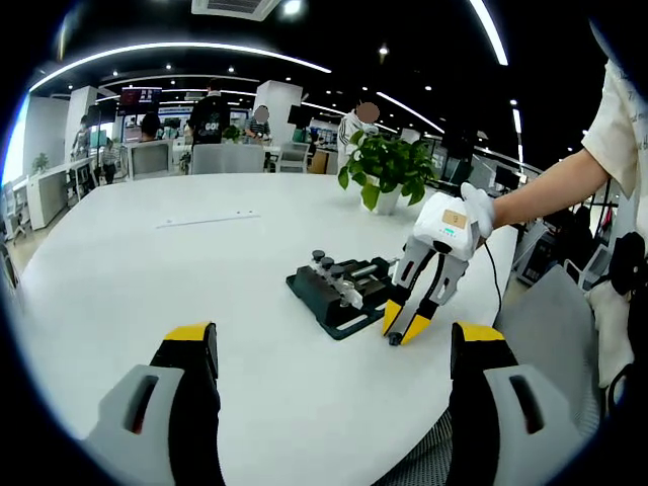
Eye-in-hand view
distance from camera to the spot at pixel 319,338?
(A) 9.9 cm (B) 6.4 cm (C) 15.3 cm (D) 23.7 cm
D

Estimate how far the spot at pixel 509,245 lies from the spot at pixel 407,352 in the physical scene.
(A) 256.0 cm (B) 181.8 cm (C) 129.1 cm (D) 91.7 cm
D

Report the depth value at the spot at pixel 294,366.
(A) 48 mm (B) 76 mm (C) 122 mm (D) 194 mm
D

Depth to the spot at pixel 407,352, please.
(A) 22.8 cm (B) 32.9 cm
A

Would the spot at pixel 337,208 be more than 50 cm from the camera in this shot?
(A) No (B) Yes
B

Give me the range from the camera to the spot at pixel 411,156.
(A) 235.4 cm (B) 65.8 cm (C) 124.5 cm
B

